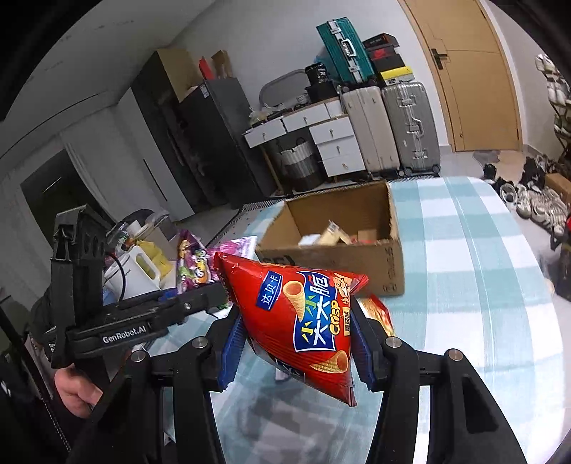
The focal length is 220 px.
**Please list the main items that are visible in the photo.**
Shiny packets, cardboard box, table, suitcases, drawers, shoes, door

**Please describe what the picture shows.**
A black gripper holds a shiny red and orange packet above a table with a light checked cloth, in a room with luggage and furniture in the background.

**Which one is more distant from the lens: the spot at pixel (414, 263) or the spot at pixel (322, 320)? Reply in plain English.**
Of the spot at pixel (414, 263) and the spot at pixel (322, 320), the more remote from the camera is the spot at pixel (414, 263).

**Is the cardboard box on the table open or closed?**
Open at the top

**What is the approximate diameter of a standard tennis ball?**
About 6.7 centimetres

